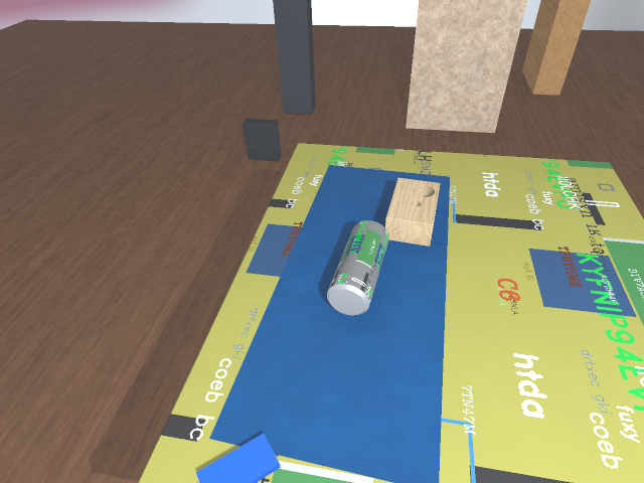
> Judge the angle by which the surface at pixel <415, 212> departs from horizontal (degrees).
0 degrees
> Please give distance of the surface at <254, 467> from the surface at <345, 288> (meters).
0.208 m
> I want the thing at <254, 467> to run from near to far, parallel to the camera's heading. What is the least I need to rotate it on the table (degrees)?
60 degrees
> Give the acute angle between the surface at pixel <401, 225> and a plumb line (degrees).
1 degree
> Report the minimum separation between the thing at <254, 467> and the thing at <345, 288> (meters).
0.169 m
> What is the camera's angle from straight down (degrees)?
49 degrees
